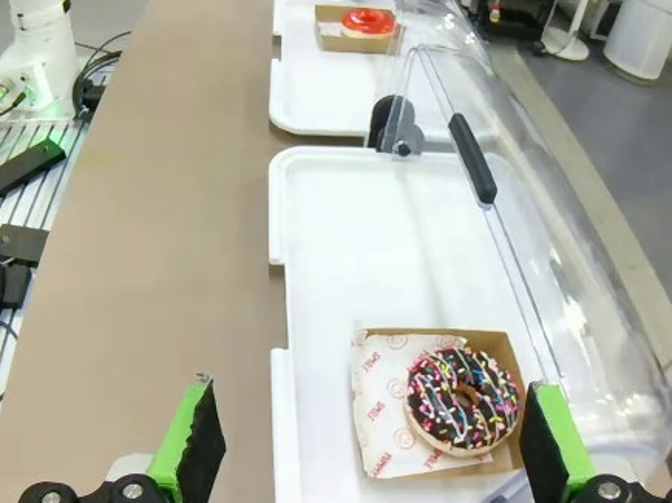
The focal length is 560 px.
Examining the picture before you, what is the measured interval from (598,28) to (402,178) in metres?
3.515

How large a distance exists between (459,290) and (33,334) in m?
0.416

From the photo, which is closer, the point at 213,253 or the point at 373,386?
the point at 373,386

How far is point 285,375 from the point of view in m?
0.442

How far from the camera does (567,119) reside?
2.602m

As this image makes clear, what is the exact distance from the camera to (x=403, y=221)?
1.989 feet

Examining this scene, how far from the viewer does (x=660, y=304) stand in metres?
1.770

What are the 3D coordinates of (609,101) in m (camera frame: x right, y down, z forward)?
(1.556, -0.852, 2.838)

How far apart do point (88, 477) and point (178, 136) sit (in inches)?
17.27

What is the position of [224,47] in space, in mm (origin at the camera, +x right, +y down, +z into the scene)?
(-182, -332, 854)

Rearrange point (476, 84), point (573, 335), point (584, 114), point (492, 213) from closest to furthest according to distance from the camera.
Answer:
1. point (573, 335)
2. point (492, 213)
3. point (476, 84)
4. point (584, 114)

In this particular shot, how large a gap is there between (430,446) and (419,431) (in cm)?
2.2

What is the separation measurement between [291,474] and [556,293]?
227mm

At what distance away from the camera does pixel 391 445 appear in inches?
16.82

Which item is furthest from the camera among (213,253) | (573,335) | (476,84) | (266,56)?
(266,56)

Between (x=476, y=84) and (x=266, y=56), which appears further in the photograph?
(x=266, y=56)

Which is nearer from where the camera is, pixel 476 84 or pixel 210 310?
pixel 476 84

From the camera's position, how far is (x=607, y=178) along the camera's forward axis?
2303 millimetres

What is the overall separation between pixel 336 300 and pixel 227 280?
107 mm

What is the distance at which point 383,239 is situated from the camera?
1.918 ft

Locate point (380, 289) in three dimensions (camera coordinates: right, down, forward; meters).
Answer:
(0.043, 0.037, 0.539)

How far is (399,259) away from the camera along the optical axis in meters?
0.566

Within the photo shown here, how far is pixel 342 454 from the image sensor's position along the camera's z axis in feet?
1.383
